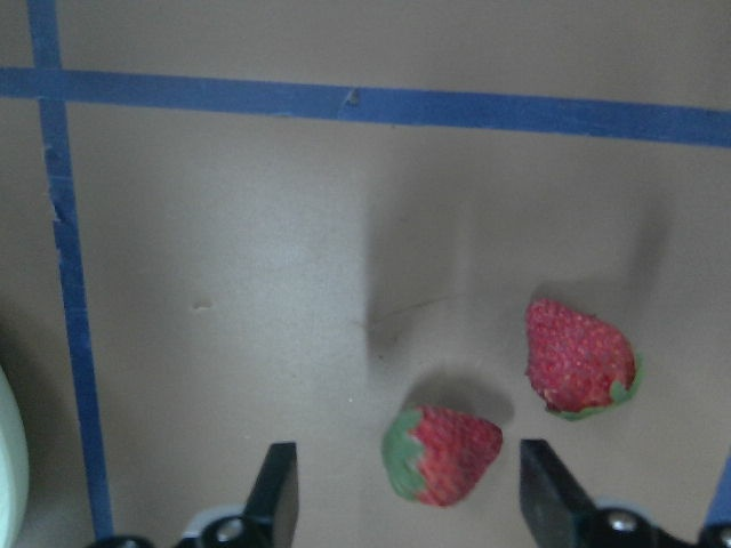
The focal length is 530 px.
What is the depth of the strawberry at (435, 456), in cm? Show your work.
True size ≈ 3.5 cm
Edges: (382, 442), (484, 469)
Size in pixels = √((484 − 382)² + (469 − 442)²) = 106 px
Distance = focal length × true size ÷ size in pixels = 530 × 3.5 ÷ 106 = 17.5 cm
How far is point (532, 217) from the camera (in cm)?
16.0
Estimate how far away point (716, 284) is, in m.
0.158
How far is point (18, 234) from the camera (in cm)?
19.1
